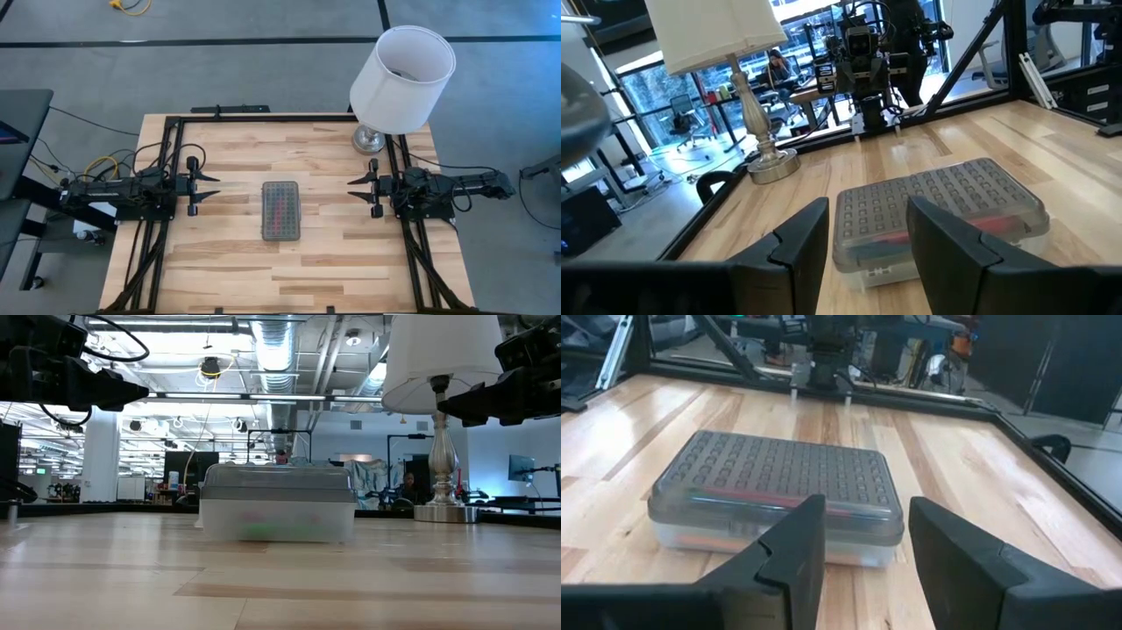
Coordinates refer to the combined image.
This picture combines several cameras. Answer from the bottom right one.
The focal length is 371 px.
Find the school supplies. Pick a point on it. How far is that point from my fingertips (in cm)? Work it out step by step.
Where the fingertips would meet: at (870, 510), depth: about 10.9 cm
School supplies: at (736, 503), depth: about 28.8 cm
Ahead = object depth - fingertip depth = 28.8 - 10.9 = 17.9 cm
Right of the fingertips: about -8.7 cm
Down from the fingertips: about 2.5 cm
Total distance = sqrt(ahead^2 + right^2 + down^2) = sqrt(17.9^2 + (-8.7)^2 + 2.5^2) = 20.1 cm
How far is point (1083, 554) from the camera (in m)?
0.396
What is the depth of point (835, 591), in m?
0.299
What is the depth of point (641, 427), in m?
0.513
